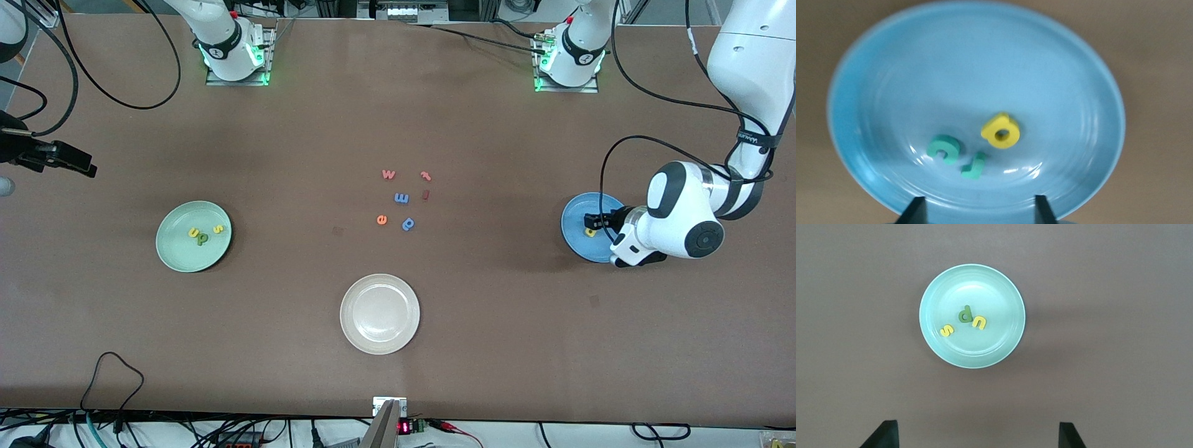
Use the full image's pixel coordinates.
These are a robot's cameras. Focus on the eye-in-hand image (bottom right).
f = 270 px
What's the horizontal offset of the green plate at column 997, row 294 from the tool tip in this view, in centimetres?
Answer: right 1.2 cm
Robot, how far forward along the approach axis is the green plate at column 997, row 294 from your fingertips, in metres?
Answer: around 0.373 m
